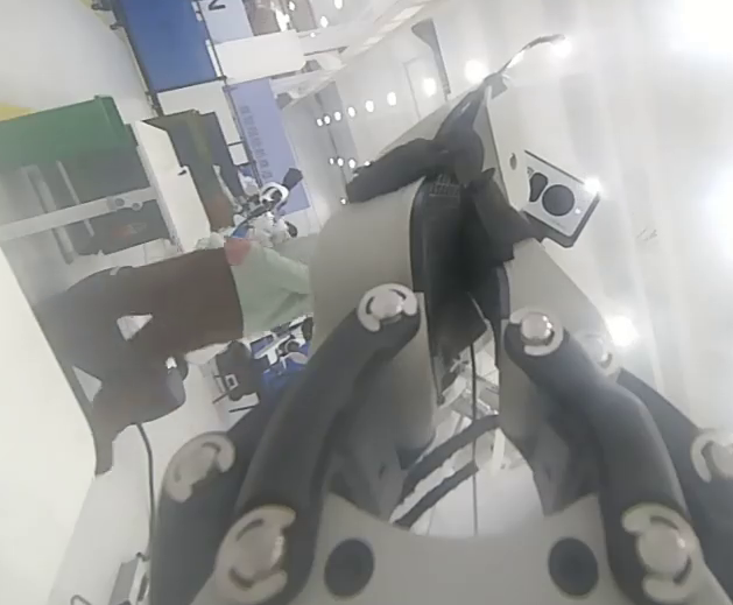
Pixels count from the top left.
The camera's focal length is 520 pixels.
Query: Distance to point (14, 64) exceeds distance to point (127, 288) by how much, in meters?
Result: 0.50 metres
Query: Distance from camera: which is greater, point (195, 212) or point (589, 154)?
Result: point (589, 154)
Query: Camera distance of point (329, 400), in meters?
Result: 0.09 metres
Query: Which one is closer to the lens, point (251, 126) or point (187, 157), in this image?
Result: point (187, 157)
